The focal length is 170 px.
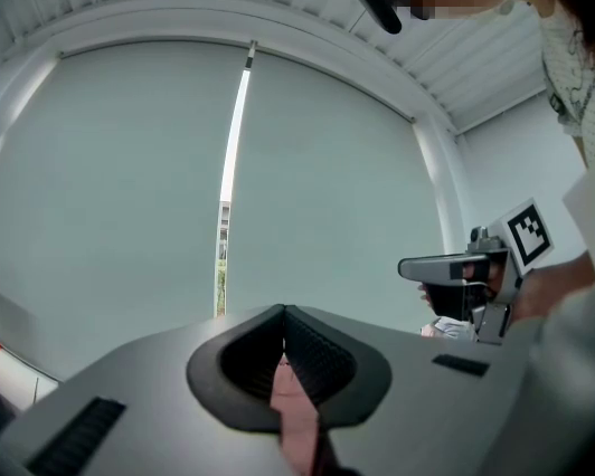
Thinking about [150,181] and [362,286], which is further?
[362,286]

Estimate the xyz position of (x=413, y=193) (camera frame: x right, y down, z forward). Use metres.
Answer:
(0.915, -0.330, 1.178)

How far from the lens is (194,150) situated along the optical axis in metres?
0.575

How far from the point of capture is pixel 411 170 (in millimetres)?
1232

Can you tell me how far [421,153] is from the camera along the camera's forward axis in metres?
1.404

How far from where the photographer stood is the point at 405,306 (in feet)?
3.178

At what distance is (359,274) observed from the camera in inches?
32.99

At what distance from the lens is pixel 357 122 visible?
3.392ft

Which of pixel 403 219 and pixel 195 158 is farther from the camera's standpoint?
pixel 403 219

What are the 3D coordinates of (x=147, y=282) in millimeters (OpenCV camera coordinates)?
(-526, 169, 461)

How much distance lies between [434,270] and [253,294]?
0.589m

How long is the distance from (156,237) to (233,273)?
0.318m

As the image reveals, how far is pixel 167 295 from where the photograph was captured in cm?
48.8

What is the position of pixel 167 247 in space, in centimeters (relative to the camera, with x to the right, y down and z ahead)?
(-46.5, 4.2, 50.6)

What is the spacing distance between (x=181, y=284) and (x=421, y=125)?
7.847 ft

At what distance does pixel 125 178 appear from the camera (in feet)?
1.458

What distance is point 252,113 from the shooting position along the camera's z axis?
2.318 feet

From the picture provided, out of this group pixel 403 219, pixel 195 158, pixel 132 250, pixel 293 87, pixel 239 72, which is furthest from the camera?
pixel 403 219

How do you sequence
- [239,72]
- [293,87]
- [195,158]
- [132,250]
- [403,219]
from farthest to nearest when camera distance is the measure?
[403,219] > [293,87] > [239,72] > [195,158] > [132,250]

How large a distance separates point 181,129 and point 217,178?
30.5 cm

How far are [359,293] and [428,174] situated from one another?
1.432m

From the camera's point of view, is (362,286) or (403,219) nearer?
(362,286)

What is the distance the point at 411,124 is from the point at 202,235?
2221mm
